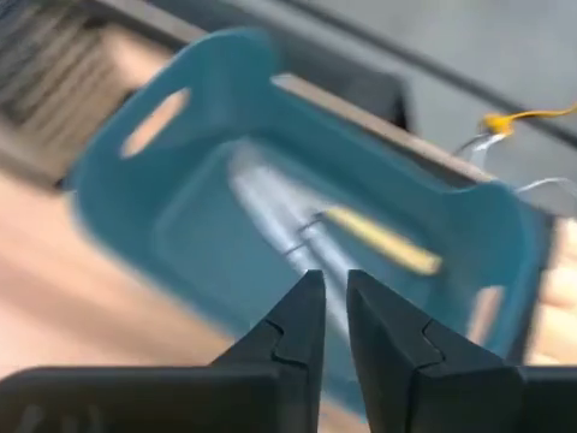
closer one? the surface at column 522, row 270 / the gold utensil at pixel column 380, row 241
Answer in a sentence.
The surface at column 522, row 270 is closer to the camera.
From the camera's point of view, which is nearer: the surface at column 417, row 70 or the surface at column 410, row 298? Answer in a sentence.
The surface at column 410, row 298 is closer.
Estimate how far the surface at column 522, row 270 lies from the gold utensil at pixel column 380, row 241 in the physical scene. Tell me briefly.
Around 12.8 centimetres, point to point.
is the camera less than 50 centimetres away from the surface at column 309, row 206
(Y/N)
Y
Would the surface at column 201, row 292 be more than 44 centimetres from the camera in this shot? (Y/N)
N
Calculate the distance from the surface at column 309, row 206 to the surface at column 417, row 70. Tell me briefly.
Straight line: 143.3 centimetres.
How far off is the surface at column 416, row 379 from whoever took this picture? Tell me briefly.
6.0 centimetres.
